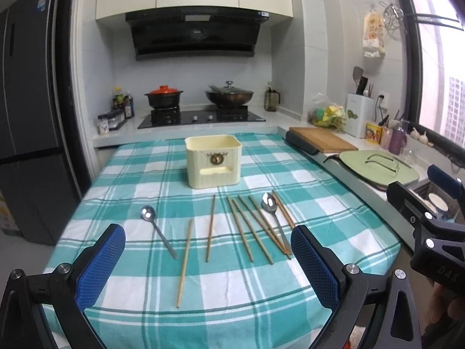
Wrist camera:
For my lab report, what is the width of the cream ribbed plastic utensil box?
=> 152 millimeters
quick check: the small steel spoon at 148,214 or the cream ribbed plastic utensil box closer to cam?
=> the small steel spoon
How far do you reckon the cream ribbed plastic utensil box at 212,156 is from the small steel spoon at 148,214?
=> 229 millimeters
